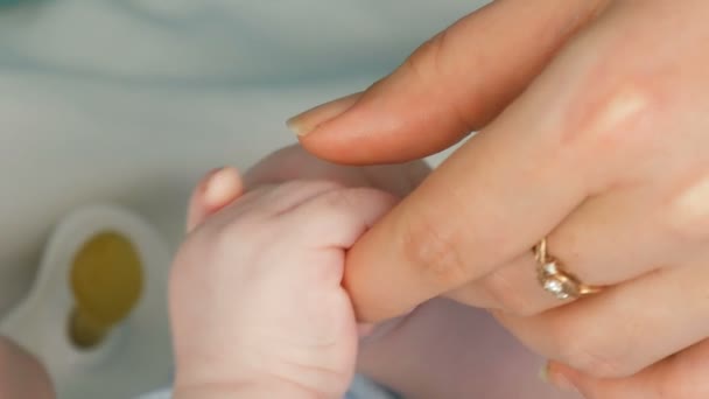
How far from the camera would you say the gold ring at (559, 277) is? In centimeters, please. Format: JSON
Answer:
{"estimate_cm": 26.2}
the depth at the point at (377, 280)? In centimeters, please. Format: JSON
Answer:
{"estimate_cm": 28.3}
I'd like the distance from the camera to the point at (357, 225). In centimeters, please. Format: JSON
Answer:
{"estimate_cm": 30.6}
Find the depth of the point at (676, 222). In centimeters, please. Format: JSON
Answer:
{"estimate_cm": 24.3}
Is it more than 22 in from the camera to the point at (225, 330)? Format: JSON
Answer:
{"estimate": false}
